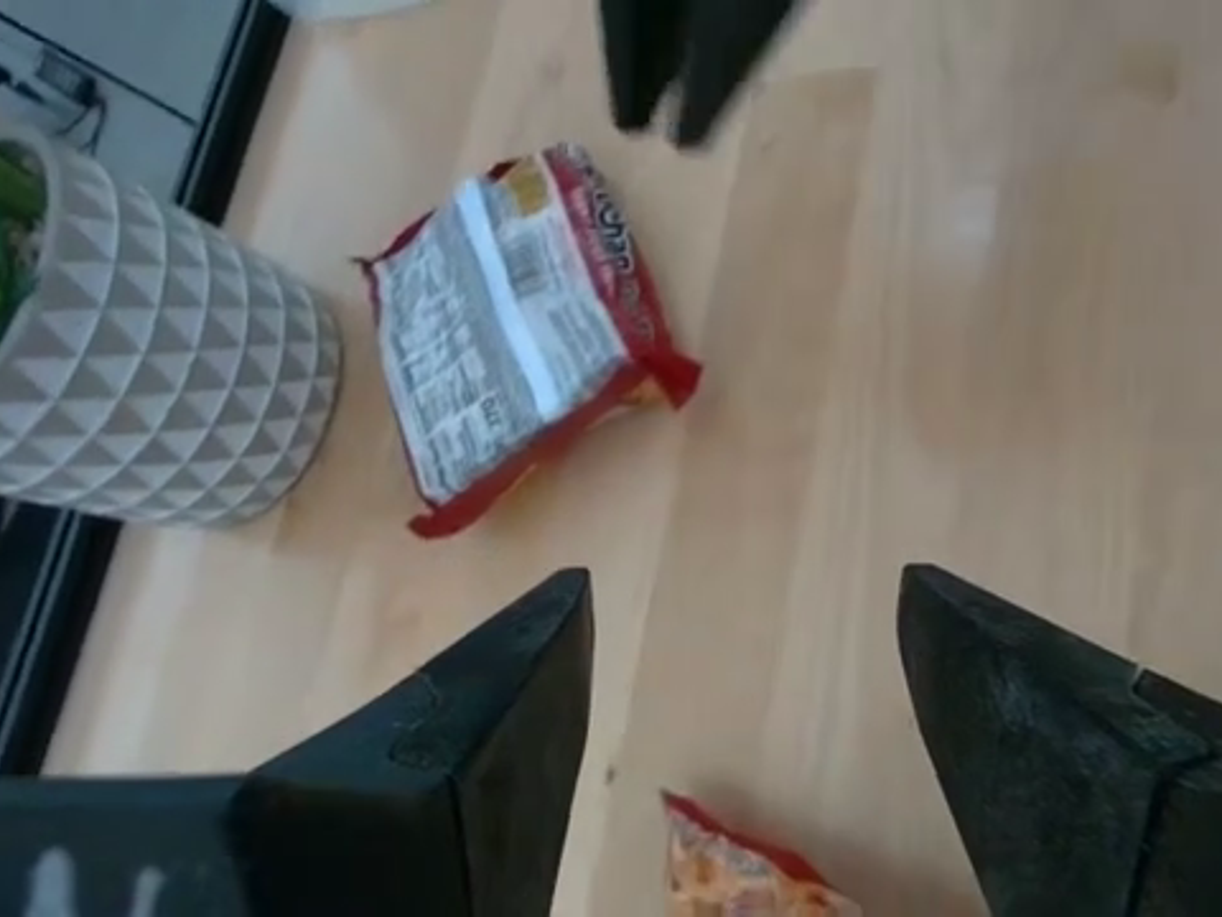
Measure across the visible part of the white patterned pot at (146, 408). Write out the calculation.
True size ≈ 11.9 cm
Edges: (10, 321), (319, 439)
Size in the image = √((319 − 10)² + (439 − 321)²) = 331 px
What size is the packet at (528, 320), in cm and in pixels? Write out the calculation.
True size ≈ 10.4 cm
Edges: (391, 394), (640, 260)
Size in the image = √((640 − 391)² + (394 − 260)²) = 283 px
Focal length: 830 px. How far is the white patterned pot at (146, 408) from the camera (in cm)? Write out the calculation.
Depth = focal length × true size ÷ size in the image = 830 × 11.9 ÷ 331 = 29.8 cm
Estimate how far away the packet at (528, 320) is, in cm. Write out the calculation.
Depth = focal length × true size ÷ size in the image = 830 × 10.4 ÷ 283 = 30.5 cm
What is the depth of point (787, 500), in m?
0.26
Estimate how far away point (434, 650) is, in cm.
30.7
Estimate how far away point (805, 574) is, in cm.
25.5
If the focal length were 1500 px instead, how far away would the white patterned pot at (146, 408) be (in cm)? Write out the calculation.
Depth = focal length × true size ÷ size in the image = 1500 × 11.9 ÷ 331 = 53.9 cm
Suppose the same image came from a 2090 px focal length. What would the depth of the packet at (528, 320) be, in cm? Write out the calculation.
Depth = focal length × true size ÷ size in the image = 2090 × 10.4 ÷ 283 = 76.8 cm
